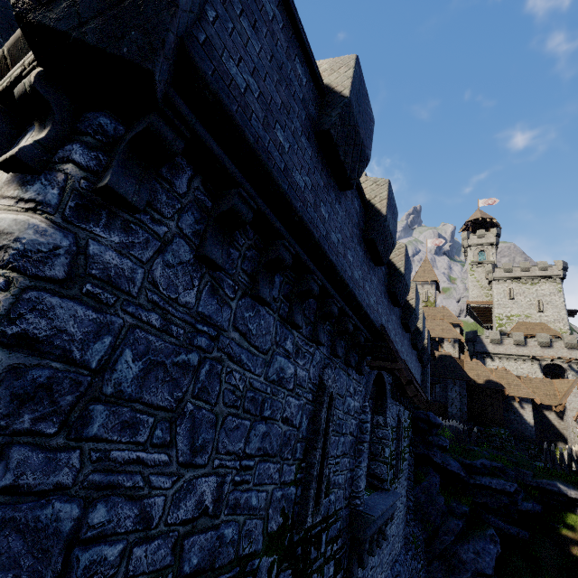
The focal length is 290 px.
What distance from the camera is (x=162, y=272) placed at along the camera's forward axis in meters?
2.62

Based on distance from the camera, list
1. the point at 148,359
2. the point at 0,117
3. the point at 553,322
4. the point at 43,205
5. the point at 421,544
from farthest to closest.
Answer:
1. the point at 553,322
2. the point at 421,544
3. the point at 0,117
4. the point at 148,359
5. the point at 43,205

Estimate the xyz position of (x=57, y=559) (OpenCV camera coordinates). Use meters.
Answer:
(-1.52, 1.78, 1.90)

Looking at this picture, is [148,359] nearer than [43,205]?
No

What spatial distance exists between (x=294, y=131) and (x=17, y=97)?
292cm

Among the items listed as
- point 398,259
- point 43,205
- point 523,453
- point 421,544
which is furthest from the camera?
point 523,453

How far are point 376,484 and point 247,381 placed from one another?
8.92m

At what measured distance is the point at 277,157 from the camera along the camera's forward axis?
3.63 metres

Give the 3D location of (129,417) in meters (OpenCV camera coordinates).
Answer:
(-1.29, 1.04, 2.34)

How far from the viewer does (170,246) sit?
8.86 ft

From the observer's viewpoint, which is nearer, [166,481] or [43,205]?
[43,205]

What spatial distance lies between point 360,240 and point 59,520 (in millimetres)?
6436

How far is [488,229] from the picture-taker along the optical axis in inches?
2591

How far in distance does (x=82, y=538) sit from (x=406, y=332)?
12449mm

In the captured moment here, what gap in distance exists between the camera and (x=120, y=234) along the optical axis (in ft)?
7.54

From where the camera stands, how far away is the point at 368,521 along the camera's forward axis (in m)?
6.70

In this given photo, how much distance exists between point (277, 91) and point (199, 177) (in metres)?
1.68

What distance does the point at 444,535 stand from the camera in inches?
636

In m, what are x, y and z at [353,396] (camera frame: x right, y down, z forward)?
(1.66, 2.75, 7.42)

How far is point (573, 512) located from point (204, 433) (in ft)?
101

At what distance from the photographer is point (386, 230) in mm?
7207

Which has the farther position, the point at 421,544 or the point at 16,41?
the point at 421,544

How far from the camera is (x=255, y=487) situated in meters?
3.76
